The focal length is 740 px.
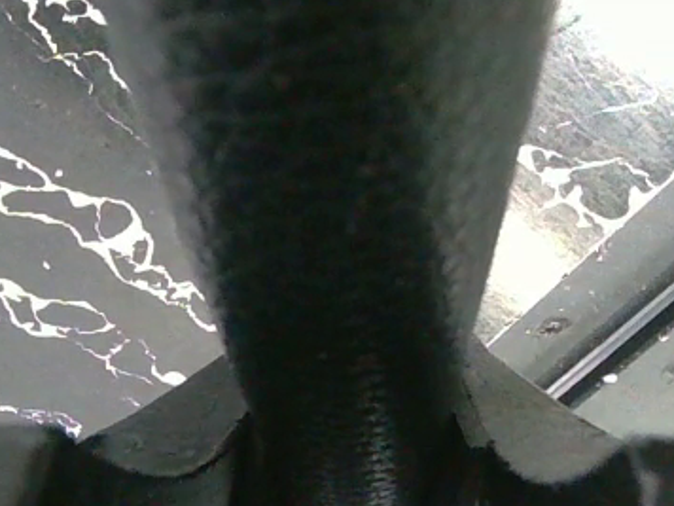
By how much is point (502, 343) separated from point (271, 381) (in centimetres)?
22.0

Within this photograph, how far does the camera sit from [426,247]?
0.199ft

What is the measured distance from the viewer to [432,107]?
50mm

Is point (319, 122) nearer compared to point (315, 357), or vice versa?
point (319, 122)

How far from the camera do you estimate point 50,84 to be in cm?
25.6

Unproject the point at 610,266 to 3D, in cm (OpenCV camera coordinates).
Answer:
(9.9, 0.5, 26.2)

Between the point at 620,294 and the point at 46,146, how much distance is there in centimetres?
21.4

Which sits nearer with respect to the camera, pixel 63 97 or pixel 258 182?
pixel 258 182

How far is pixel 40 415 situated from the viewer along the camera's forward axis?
0.322 meters

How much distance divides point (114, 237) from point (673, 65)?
8.07 inches

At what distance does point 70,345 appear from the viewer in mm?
304

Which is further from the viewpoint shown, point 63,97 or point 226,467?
point 63,97

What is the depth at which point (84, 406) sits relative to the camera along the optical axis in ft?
1.040

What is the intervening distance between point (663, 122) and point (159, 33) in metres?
0.228

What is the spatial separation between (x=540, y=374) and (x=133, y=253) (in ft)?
0.532

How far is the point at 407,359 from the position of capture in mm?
72

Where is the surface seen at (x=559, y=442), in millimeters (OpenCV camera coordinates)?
(22, 19, 73)

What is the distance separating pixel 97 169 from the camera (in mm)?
268

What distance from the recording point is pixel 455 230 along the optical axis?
62mm

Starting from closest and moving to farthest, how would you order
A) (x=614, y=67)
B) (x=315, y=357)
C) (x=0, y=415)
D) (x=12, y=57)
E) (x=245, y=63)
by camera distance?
(x=245, y=63), (x=315, y=357), (x=614, y=67), (x=12, y=57), (x=0, y=415)

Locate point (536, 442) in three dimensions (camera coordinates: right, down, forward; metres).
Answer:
(0.020, 0.019, 0.074)

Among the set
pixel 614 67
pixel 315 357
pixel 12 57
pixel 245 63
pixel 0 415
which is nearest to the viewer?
pixel 245 63

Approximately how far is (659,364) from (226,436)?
0.241 metres
